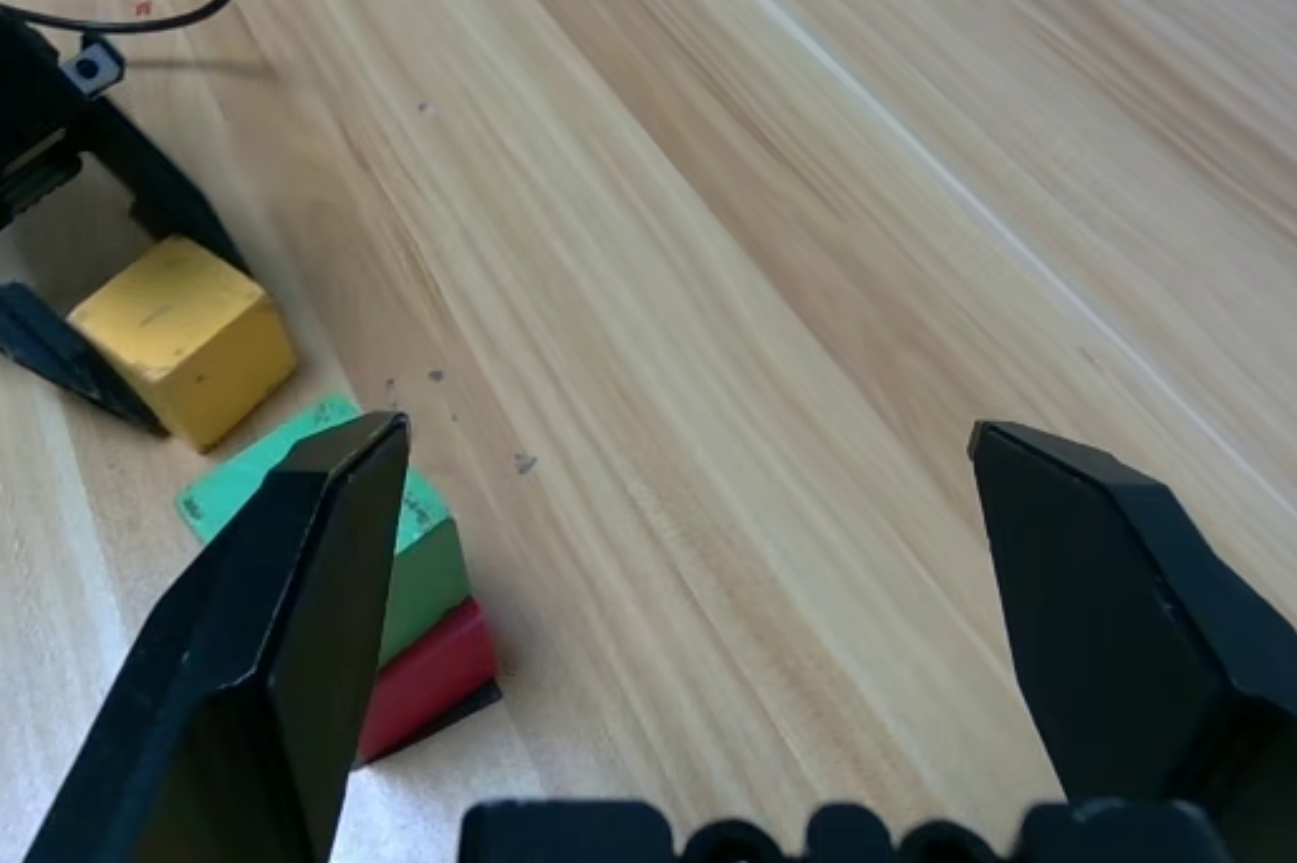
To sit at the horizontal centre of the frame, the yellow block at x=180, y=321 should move right.
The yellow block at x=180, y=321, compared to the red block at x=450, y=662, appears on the left side in the image.
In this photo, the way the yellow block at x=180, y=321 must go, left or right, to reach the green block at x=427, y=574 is right.
